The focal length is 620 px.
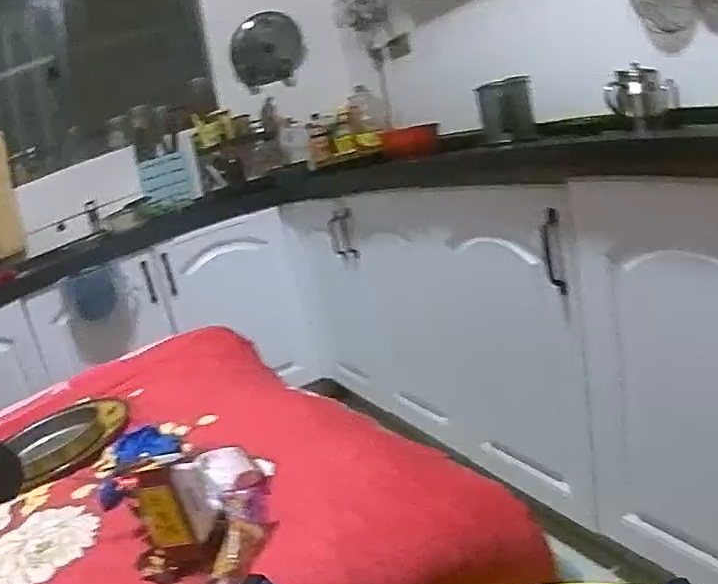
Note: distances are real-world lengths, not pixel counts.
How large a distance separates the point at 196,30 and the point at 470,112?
121.5cm

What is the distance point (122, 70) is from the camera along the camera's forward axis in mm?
2211

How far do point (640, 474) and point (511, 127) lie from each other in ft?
2.761

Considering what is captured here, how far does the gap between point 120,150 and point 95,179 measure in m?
0.140

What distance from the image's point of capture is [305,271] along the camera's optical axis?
6.106 feet

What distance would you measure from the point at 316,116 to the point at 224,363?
1.831m

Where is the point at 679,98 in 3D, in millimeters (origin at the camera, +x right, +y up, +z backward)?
(651, 450, -1149)

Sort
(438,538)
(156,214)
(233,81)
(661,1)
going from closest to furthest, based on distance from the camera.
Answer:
(438,538) → (661,1) → (156,214) → (233,81)

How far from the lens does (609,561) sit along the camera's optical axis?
2.999 feet

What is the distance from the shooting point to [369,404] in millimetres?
1741

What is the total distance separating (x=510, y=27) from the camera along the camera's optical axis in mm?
1550

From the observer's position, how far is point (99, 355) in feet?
5.480

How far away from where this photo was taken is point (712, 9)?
3.285 feet

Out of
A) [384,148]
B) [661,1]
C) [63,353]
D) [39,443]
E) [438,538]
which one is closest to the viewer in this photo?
[438,538]

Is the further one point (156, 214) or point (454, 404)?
point (156, 214)

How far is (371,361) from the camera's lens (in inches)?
63.32

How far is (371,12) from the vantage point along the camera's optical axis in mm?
2153

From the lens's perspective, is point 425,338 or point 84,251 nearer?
point 425,338

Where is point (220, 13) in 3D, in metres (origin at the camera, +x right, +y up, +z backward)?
(-0.585, 1.137, -2.260)

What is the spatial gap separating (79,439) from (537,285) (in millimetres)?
663

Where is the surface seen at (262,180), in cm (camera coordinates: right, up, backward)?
(-35.8, 41.5, -222.3)

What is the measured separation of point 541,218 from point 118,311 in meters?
1.278

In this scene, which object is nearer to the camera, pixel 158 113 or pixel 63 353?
pixel 63 353
